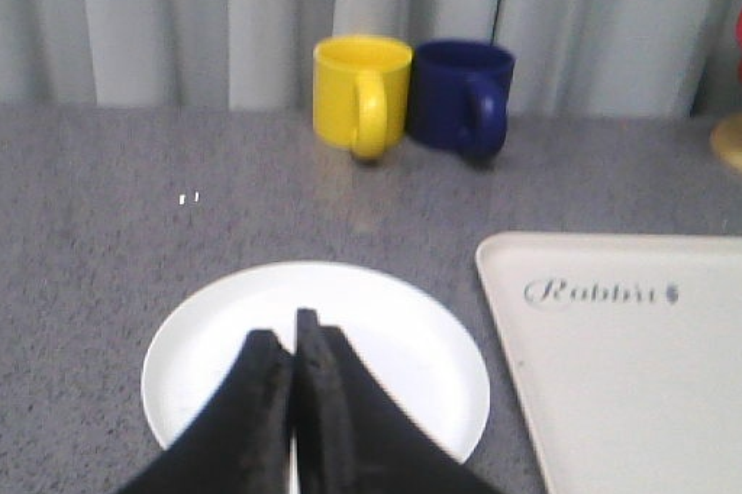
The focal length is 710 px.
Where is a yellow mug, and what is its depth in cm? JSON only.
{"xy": [374, 89], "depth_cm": 60.0}
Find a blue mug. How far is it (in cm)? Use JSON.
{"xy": [461, 77], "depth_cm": 60.3}
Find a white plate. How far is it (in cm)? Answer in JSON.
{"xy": [410, 342], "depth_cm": 42.9}
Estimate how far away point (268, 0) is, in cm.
67.8
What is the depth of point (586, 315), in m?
0.452
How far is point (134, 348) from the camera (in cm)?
43.3
